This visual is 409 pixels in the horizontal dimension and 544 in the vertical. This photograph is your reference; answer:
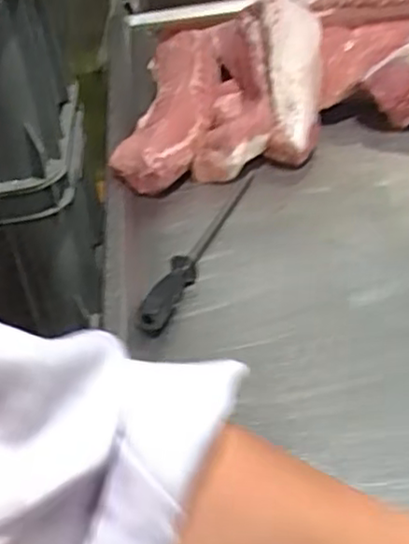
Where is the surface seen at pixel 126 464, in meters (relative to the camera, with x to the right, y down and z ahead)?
(-0.032, 0.078, 0.286)

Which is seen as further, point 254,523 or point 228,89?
point 228,89

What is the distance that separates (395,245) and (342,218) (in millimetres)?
116

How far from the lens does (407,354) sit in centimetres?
74.9

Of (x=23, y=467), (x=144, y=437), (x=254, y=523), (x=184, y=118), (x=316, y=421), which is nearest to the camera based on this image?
(x=23, y=467)

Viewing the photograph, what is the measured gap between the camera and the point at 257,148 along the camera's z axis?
1090 millimetres

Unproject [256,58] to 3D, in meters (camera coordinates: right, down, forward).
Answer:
(0.093, -0.383, 1.239)

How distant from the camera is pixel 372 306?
0.82 meters

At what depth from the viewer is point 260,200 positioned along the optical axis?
1040mm

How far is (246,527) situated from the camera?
1.105 ft

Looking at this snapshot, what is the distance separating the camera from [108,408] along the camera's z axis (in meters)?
0.30

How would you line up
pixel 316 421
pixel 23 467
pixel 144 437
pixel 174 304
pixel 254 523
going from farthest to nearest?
pixel 174 304 > pixel 316 421 > pixel 254 523 > pixel 144 437 > pixel 23 467

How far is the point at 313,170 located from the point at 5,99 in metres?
0.54

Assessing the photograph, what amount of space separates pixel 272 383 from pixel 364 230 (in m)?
0.33

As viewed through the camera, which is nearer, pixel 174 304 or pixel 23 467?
pixel 23 467

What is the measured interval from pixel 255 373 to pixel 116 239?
35.5 centimetres

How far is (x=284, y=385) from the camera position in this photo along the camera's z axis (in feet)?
2.41

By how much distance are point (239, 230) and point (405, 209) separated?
24.1cm

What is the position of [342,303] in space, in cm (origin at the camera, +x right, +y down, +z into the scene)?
(16.5, 3.8, 83.7)

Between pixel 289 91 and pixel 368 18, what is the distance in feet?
0.92

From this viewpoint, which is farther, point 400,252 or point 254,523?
point 400,252

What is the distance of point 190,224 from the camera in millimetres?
1025

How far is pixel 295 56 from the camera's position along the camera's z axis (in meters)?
1.14
